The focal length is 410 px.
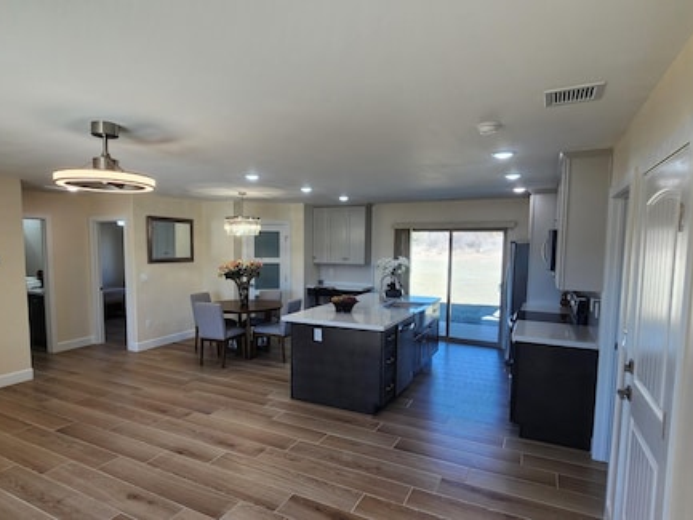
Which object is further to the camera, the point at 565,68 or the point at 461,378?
the point at 461,378

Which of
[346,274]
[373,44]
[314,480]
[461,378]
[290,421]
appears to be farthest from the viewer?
[346,274]

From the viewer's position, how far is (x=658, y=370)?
1678 mm

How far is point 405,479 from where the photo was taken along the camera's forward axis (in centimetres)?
277

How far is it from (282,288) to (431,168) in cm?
408

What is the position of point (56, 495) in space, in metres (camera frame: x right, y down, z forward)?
(-1.82, 1.48, 2.40)

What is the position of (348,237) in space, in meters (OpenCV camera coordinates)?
(-0.01, -0.39, 7.14)

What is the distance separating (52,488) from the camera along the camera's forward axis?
2.46 metres

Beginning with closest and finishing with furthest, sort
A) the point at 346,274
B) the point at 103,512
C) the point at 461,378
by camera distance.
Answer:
the point at 103,512
the point at 461,378
the point at 346,274

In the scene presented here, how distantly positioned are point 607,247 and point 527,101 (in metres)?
1.40

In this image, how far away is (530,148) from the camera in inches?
123

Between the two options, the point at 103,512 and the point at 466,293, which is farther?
the point at 466,293

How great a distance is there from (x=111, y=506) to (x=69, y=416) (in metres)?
1.62

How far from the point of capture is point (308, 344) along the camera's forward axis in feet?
13.1

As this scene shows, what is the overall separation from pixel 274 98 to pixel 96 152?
1.94m

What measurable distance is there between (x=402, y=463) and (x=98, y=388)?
335cm

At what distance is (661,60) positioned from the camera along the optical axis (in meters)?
1.67

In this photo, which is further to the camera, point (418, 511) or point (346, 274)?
point (346, 274)

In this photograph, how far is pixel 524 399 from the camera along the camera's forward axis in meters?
3.38

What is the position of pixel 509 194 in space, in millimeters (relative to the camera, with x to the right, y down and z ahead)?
(2306, -944, 6060)

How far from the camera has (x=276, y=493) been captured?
2542 millimetres

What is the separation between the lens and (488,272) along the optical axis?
6648 millimetres

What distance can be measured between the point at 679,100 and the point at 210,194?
5.34m
